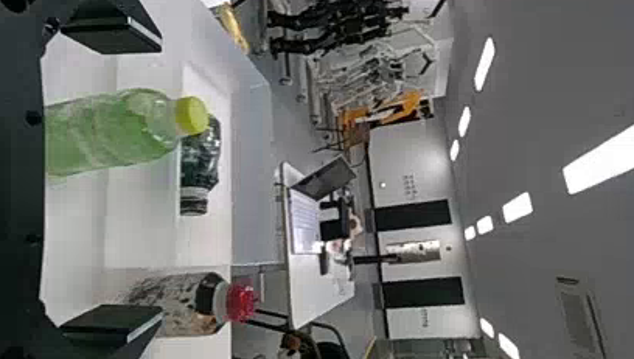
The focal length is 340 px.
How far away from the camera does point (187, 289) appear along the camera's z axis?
13.03 inches

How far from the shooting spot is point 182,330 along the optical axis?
328mm

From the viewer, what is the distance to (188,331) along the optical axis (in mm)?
330

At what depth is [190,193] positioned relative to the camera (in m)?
0.420

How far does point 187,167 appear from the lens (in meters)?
0.405

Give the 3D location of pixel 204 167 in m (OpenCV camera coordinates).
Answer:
(-0.139, -0.016, 0.422)

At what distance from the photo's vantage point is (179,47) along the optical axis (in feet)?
1.270

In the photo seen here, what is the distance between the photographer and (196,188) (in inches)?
16.62

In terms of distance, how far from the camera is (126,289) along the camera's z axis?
34.5cm

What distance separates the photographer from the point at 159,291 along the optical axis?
13.23 inches
